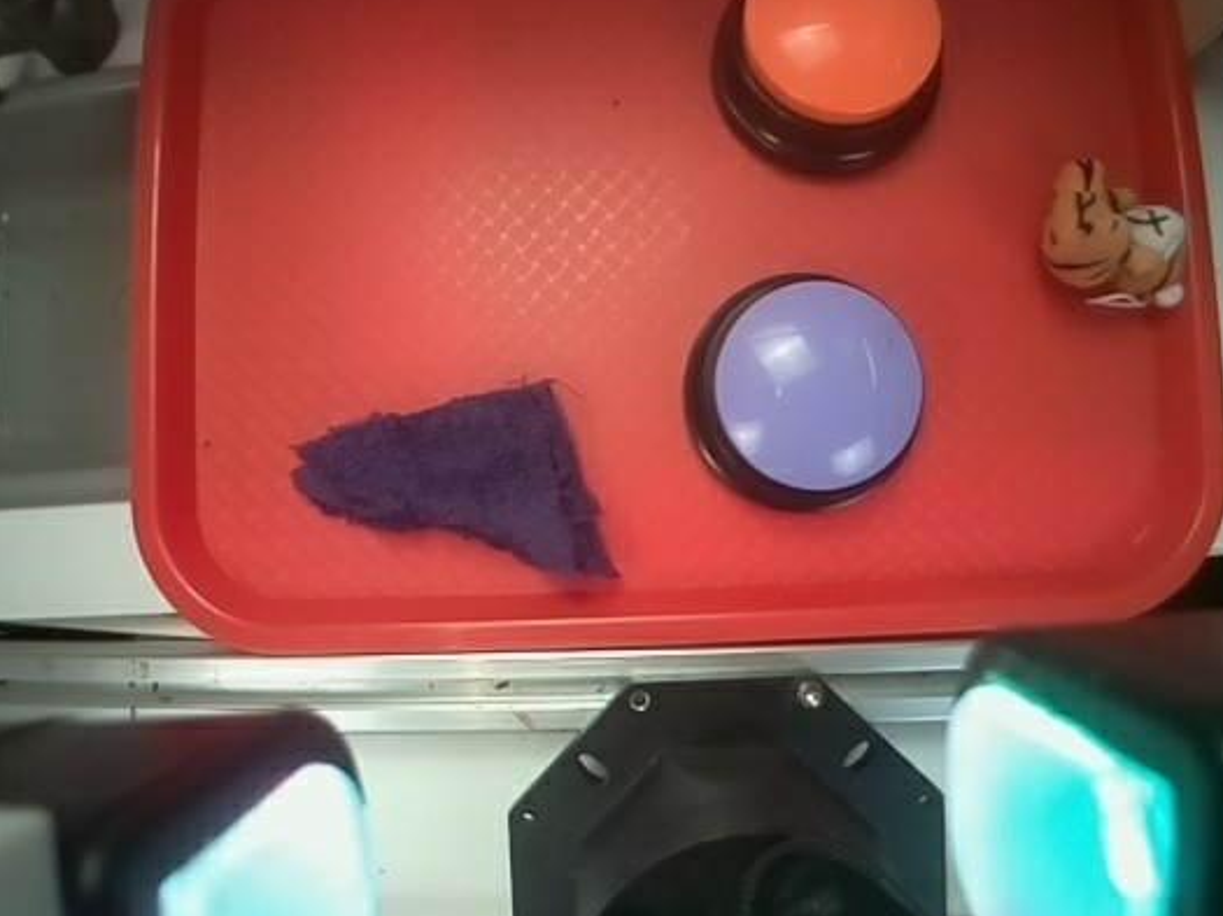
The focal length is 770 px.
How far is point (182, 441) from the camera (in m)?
0.280
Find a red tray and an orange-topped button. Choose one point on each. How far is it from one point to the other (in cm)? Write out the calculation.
Red tray: pixel (418, 143), depth ≈ 29.1 cm
Orange-topped button: pixel (832, 45), depth ≈ 25.7 cm
Difference in the image plane ≈ 15.3 cm
Depth difference = 29.1 − 25.7 = 3.4 cm
Total distance = √(difference in the image plane² + depth difference²) = √(15.3² + 3.4²) = 15.7 cm
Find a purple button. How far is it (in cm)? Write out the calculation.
Pixel: (809, 392)
Edge pixels: (686, 393), (923, 393)
Size in the image = 923 − 686 = 237 px
True size ≈ 8.2 cm
Depth = focal length × true size ÷ size in the image = 770 × 8.2 ÷ 237 = 26.6 cm
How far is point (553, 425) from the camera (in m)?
0.276
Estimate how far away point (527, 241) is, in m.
0.290
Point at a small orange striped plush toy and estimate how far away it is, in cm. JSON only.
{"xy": [1110, 234], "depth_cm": 26.5}
